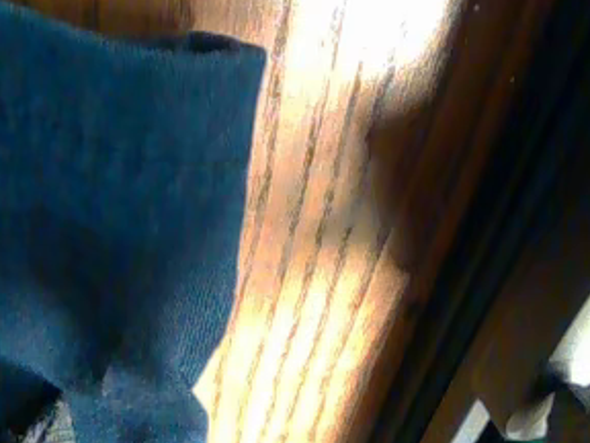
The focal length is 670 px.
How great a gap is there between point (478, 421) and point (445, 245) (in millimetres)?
32

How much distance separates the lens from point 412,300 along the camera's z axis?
4.64 inches

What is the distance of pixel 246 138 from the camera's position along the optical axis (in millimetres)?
76

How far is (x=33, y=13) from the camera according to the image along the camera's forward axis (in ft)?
0.205

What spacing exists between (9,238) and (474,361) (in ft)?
0.234

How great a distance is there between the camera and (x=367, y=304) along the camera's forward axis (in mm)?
114

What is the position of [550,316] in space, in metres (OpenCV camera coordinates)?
(0.033, 0.012, 0.087)

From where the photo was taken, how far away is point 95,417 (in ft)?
0.320

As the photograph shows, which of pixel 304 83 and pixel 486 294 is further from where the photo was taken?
pixel 486 294

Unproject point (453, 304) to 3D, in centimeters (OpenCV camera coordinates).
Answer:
(2.7, 1.4, 11.6)

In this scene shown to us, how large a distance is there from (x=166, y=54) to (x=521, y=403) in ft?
0.224

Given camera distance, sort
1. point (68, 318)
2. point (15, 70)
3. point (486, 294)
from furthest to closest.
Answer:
point (486, 294) → point (68, 318) → point (15, 70)

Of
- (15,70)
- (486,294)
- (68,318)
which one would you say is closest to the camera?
(15,70)

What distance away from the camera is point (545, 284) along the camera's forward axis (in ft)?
0.286

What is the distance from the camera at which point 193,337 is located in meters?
0.089

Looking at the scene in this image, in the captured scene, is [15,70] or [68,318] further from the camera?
[68,318]

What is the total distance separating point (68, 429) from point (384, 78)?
0.209ft

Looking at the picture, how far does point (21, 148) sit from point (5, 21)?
1.5cm

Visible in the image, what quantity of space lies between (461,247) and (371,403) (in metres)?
0.046

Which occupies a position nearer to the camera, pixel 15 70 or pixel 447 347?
pixel 15 70

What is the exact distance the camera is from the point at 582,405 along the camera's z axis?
8.6 centimetres

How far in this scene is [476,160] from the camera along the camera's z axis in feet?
0.323

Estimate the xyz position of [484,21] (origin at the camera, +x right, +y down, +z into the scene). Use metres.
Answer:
(0.024, -0.025, 0.082)
